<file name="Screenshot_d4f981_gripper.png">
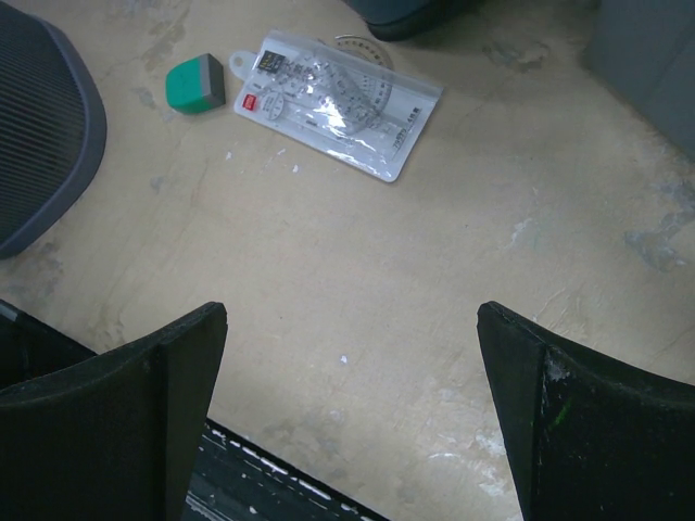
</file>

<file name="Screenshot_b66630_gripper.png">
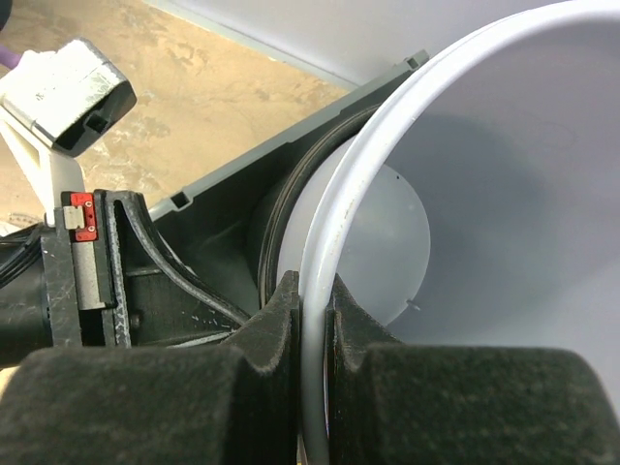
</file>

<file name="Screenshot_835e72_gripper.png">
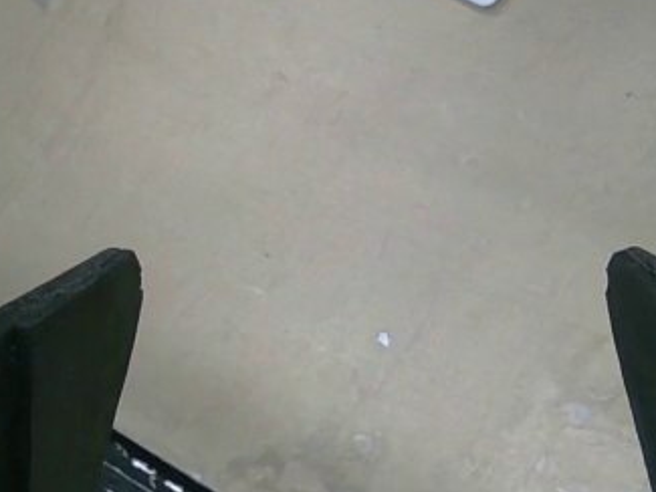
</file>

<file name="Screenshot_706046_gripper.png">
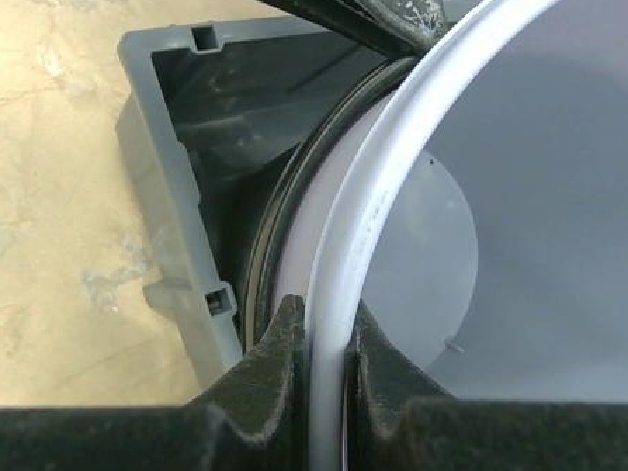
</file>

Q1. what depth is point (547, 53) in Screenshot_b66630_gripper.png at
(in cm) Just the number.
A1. 13.6

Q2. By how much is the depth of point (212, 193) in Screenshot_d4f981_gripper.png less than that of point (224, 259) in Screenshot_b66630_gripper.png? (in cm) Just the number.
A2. 9.4

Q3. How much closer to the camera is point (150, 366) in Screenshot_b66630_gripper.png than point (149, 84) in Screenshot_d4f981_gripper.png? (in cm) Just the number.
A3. 39.7

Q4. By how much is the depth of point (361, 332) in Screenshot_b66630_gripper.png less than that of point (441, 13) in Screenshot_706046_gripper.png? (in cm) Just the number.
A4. 10.6

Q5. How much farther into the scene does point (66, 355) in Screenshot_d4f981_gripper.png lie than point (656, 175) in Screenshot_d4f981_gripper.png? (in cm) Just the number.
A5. 15.1

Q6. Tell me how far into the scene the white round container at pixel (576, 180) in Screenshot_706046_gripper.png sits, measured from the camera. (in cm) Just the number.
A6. 21.0

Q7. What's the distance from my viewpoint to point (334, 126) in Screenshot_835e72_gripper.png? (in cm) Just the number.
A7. 34.4

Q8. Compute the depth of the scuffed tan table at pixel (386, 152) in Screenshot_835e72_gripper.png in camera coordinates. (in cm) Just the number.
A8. 33.4

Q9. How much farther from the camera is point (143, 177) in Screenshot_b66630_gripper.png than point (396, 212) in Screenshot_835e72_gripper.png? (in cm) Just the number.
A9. 16.4

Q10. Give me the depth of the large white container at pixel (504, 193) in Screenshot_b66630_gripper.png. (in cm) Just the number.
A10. 21.2

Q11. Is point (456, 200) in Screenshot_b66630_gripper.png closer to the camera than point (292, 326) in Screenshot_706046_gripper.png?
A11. no

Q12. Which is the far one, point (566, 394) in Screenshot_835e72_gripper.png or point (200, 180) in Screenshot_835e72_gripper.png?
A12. point (200, 180) in Screenshot_835e72_gripper.png

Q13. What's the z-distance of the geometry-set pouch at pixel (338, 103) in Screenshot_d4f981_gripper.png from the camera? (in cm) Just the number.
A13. 35.6

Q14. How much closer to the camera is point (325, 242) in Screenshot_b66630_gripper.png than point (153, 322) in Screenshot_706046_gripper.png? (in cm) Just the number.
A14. 33.7

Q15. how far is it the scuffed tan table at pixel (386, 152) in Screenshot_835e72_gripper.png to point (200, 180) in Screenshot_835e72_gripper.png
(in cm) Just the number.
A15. 9.2

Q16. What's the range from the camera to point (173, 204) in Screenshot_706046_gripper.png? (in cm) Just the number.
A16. 29.0

